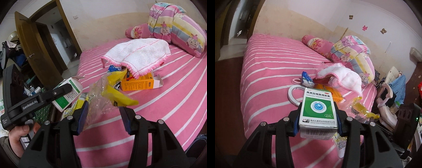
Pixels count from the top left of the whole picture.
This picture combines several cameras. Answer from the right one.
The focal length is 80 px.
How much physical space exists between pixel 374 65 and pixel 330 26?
155.6cm

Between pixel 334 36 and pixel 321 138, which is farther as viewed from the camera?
pixel 334 36

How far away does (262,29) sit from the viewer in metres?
0.880

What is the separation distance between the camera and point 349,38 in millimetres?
730

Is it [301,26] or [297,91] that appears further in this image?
[301,26]

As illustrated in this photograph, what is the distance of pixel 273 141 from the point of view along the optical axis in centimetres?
12.8

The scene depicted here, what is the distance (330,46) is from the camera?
0.933 metres

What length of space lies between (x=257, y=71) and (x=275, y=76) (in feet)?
0.296

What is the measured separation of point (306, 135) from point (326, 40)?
3.854ft

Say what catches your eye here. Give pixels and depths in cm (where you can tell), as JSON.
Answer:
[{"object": "bed", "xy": [269, 72], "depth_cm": 29.5}, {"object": "green-and-white medicine box", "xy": [317, 112], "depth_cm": 8.8}, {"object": "small pink ring", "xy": [296, 81]}]

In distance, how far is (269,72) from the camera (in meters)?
0.298

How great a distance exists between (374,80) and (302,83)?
1480 mm

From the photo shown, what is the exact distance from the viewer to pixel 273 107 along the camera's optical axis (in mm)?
197

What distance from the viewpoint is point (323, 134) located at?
0.264ft

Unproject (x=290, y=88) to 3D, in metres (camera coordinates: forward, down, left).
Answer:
(0.276, 0.015, 0.100)

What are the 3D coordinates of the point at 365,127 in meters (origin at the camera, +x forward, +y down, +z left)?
(0.064, 0.045, -0.051)

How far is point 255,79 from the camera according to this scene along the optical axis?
0.239m

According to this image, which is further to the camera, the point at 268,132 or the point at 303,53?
the point at 303,53
